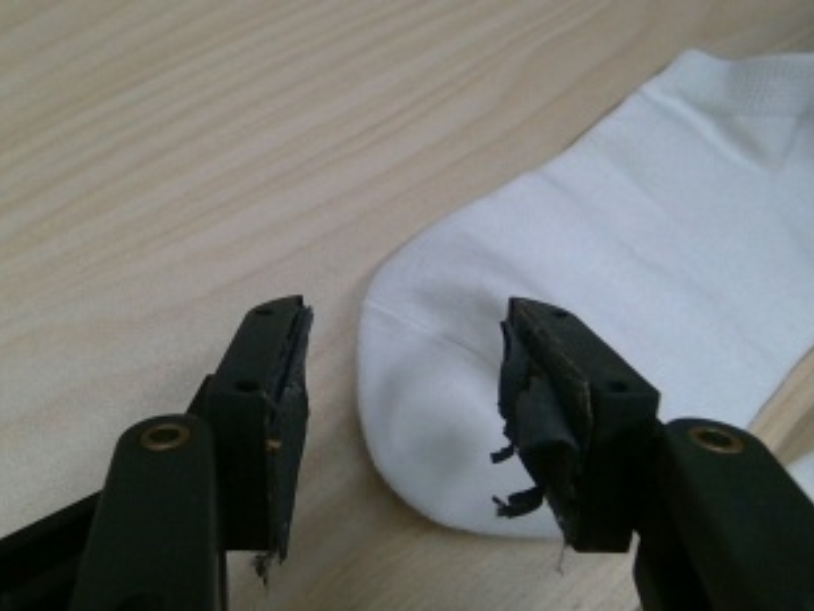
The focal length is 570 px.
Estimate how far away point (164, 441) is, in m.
0.07
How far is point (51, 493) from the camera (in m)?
0.11
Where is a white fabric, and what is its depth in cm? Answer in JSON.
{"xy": [712, 225], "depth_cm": 16.0}
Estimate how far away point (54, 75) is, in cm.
15.9
